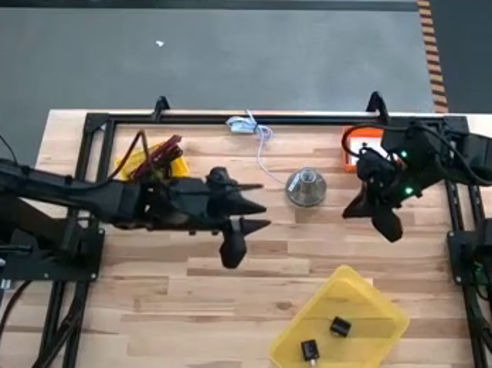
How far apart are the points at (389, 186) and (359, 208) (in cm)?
8.0
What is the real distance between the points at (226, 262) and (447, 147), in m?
0.399
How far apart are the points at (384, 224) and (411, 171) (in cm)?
10.4
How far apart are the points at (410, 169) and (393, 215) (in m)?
0.084
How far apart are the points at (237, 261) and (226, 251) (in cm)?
2.5
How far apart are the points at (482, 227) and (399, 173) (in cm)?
29.6
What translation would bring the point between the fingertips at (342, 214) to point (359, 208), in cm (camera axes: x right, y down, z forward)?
2.5, -1.2, -3.1
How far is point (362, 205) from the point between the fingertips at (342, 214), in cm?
5.5
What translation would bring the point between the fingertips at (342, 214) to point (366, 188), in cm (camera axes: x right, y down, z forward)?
3.8, -4.8, -3.4
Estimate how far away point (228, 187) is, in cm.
73.2
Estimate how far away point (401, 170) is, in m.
0.759
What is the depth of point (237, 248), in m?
0.731
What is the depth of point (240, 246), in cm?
73.3
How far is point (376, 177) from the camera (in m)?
0.731
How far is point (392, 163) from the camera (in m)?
0.783
